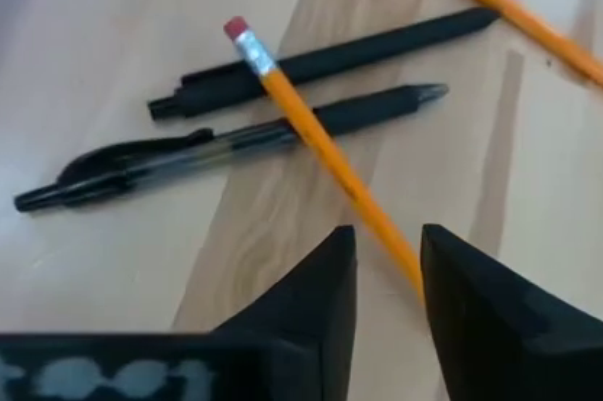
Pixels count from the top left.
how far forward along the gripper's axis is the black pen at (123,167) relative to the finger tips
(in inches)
1.3 in.
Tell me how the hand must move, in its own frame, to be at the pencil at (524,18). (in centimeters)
Right 6.4 cm, up 4.6 cm and forward 11.7 cm.
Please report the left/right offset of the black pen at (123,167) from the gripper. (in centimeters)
Left 7.7 cm.
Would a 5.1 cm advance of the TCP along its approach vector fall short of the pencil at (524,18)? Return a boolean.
True
